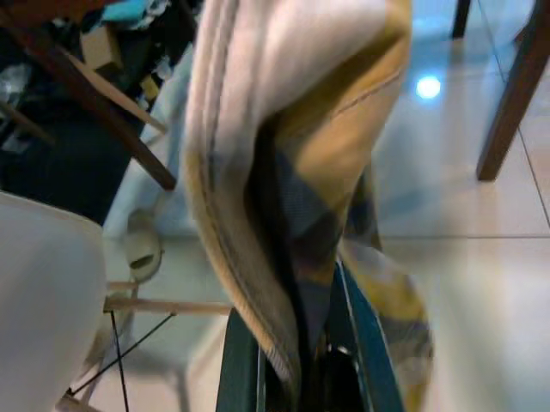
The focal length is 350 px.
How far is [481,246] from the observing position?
0.868 metres

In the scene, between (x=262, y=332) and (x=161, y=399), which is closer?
(x=262, y=332)

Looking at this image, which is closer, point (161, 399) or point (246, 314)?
point (246, 314)

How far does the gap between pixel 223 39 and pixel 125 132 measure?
0.983 meters

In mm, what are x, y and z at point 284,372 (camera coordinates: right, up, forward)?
(1, -30, 62)

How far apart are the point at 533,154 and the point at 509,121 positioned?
1.063ft

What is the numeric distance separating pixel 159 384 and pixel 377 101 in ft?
3.294

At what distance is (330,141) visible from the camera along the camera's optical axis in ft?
0.202

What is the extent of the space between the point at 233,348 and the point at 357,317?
0.025 metres

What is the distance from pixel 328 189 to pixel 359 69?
22 mm

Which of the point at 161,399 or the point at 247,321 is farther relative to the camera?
the point at 161,399

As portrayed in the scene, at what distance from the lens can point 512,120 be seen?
743mm

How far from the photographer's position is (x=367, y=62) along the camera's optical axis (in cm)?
6.0

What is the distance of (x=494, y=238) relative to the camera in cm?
87.0

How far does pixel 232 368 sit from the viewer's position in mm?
65

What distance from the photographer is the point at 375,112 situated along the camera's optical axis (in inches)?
2.46

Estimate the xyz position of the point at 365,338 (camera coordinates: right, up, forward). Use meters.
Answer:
(0.017, -0.026, 0.066)

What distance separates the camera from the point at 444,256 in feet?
2.877

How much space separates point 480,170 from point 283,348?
3.259 ft

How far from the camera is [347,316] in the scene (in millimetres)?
69

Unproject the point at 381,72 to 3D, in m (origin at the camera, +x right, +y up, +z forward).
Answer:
(0.018, 0.023, 0.061)
